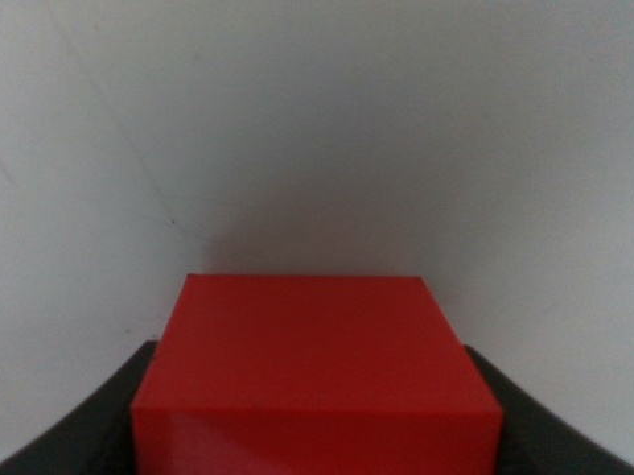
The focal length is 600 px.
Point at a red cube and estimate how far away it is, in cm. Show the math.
Position in the image: (312, 380)
Edge pixels: (145, 374), (478, 374)
Apparent span = 478 - 145 = 333 px
True span ≈ 5.5 cm
Depth = focal length · true span / apparent span = 600 · 5.5 / 333 = 9.9 cm
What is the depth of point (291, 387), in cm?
8.9
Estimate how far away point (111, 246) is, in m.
0.13
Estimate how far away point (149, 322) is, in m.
0.14
